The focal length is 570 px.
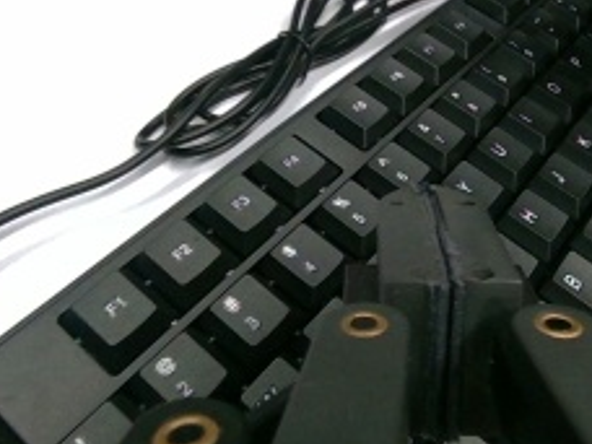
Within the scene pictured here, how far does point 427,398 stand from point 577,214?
0.101 meters

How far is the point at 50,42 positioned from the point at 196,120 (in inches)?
2.60

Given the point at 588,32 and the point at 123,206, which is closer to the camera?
the point at 123,206

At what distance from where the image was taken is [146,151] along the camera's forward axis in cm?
16.8

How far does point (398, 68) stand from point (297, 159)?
0.165ft

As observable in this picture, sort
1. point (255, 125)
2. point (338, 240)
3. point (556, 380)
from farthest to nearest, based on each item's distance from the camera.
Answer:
point (255, 125) > point (338, 240) > point (556, 380)

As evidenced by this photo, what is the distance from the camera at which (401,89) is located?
0.171 m

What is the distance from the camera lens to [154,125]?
7.34 inches

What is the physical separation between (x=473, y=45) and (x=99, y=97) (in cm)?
12.8

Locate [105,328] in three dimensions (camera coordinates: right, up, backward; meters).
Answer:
(-0.040, -0.022, -0.128)

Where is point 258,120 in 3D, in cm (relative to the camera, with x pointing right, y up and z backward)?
(-1.2, 3.4, -19.0)

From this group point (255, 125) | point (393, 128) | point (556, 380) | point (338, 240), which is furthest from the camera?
point (255, 125)

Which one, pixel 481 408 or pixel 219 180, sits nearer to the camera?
pixel 481 408

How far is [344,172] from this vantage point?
157 millimetres

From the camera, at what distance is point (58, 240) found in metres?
0.165

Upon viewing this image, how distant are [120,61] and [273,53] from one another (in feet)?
0.178

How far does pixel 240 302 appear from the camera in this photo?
0.132 metres

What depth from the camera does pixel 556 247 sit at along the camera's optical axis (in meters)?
0.146

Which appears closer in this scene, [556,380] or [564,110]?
[556,380]

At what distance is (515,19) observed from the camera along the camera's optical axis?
20.1 centimetres

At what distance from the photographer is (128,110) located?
0.193 meters

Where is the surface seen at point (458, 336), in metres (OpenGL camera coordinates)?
(0.022, -0.015, -0.073)

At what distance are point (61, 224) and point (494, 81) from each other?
13.8 centimetres
